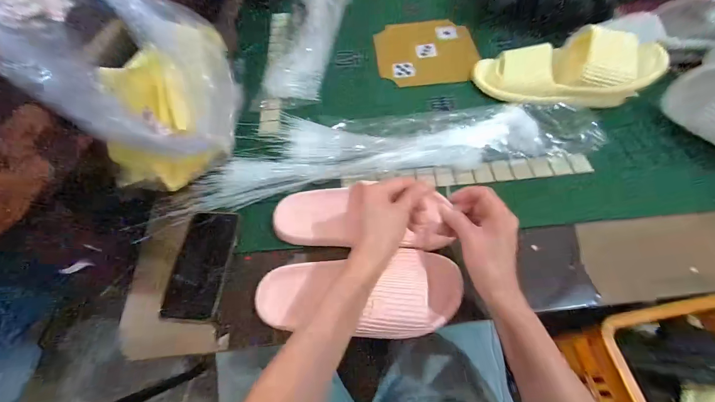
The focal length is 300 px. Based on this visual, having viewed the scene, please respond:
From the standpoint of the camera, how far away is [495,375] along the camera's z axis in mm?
433

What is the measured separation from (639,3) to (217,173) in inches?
44.56

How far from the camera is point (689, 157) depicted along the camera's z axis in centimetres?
48.7

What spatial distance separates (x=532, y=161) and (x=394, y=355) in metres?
0.390

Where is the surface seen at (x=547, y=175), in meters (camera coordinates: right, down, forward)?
(0.301, -0.041, 0.476)

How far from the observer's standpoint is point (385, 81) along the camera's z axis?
623 mm

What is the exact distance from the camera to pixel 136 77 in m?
0.404

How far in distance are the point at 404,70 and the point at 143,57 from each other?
1.501 ft

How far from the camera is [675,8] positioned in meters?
0.542

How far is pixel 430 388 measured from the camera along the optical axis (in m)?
0.442

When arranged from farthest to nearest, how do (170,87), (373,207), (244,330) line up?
(170,87) > (244,330) > (373,207)

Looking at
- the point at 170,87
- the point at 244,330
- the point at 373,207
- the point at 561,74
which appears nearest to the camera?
the point at 373,207

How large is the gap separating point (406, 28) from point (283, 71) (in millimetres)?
309

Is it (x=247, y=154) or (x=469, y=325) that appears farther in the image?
(x=247, y=154)

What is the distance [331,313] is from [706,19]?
76.7 cm

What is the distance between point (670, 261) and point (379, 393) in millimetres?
552

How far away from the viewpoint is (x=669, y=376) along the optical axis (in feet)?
1.861

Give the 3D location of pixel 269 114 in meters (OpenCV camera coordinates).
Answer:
(-0.168, -0.165, 0.577)

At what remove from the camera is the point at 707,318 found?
2.085 ft

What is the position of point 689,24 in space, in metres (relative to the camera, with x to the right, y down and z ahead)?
(0.581, -0.309, 0.527)

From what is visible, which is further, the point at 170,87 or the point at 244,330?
the point at 170,87

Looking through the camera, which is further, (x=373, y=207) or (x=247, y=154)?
(x=247, y=154)

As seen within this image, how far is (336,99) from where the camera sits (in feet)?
1.971
